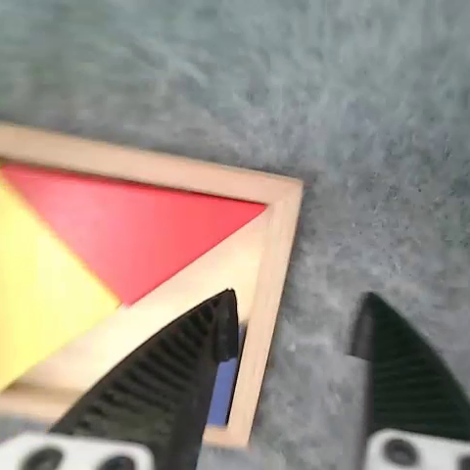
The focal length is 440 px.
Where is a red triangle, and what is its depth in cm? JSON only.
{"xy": [137, 234], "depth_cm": 16.9}
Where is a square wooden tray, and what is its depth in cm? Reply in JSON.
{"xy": [43, 399], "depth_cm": 19.5}
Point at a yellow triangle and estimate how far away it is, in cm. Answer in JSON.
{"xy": [47, 299], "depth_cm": 17.6}
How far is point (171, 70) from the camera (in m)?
0.163
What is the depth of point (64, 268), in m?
0.173
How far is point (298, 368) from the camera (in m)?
0.198
